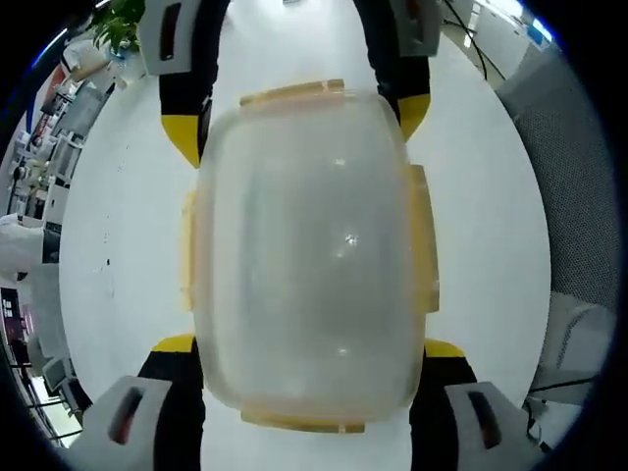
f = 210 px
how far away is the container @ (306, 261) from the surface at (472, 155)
18.5 cm
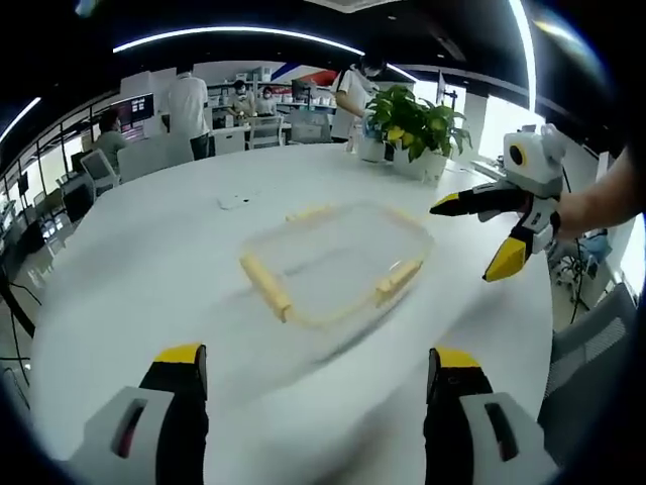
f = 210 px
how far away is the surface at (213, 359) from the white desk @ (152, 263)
18.8 cm
